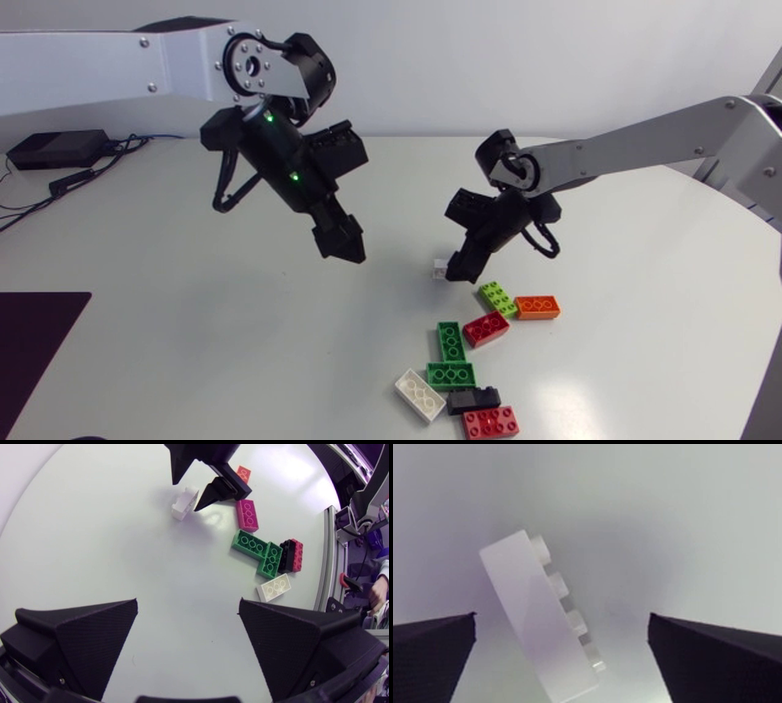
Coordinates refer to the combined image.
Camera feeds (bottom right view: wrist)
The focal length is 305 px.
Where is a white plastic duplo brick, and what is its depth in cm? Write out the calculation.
Position in the image: (531, 591)
Edge pixels: (504, 537), (583, 694)
Apparent span = √((583 - 504)² + (694 - 537)²) = 176 px
Real span ≈ 6.3 cm
Distance from the camera = focal length · real span / apparent span = 305 · 6.3 / 176 = 10.9 cm
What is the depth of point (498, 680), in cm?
12.7
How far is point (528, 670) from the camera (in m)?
0.129
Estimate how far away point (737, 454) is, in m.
0.151
